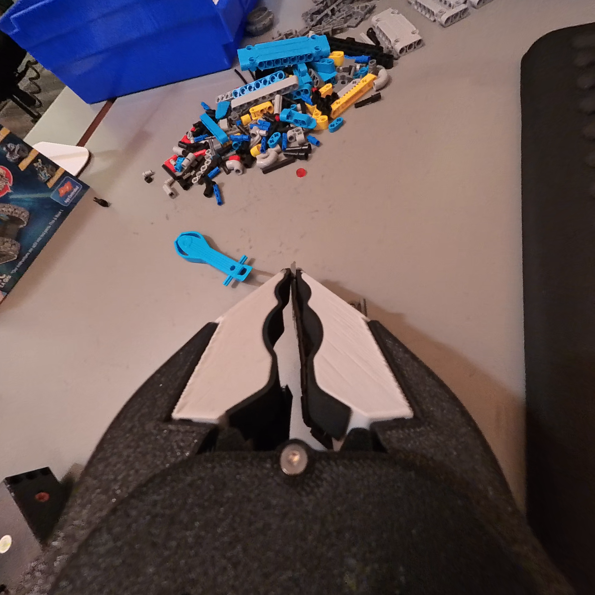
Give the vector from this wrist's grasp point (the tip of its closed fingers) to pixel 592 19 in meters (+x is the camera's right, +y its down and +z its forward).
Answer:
(0.231, -0.202, 0.042)

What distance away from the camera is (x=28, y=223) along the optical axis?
0.889 ft

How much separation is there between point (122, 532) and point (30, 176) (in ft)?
1.247

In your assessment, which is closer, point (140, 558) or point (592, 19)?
point (140, 558)

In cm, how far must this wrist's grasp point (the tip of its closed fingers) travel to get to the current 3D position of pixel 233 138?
17.4

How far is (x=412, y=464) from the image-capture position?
0.167 ft

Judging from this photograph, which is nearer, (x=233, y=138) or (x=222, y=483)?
(x=222, y=483)

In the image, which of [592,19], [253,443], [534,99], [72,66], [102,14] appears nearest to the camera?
[253,443]

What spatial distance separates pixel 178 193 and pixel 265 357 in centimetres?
24.3

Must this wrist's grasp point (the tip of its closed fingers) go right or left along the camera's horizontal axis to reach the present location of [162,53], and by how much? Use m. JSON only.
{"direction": "left", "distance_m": 0.169}

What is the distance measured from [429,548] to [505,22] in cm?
37.2

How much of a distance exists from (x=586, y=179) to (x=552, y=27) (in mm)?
179

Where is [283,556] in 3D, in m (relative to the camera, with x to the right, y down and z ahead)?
(-0.002, 0.041, 0.040)

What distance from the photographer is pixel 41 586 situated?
0.039 m

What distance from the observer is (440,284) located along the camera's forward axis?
15.4 centimetres

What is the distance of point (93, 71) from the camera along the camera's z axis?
0.346 m

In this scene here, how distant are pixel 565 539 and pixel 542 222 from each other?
14.7 cm

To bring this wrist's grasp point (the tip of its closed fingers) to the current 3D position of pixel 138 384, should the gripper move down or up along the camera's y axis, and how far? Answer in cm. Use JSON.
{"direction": "down", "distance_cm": 7.9}

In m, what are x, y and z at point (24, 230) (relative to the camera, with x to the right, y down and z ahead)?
(-0.295, -0.073, 0.270)

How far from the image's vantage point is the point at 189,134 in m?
0.271

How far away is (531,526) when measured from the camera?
0.344 ft

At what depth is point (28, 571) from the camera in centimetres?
12.7

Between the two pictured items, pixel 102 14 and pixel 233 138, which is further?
pixel 102 14

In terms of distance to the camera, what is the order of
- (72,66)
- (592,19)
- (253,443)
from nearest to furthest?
(253,443) → (592,19) → (72,66)

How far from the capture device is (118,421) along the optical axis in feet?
0.202

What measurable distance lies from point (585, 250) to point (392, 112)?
0.178 meters

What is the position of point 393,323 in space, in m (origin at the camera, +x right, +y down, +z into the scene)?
(0.059, 0.016, 0.153)
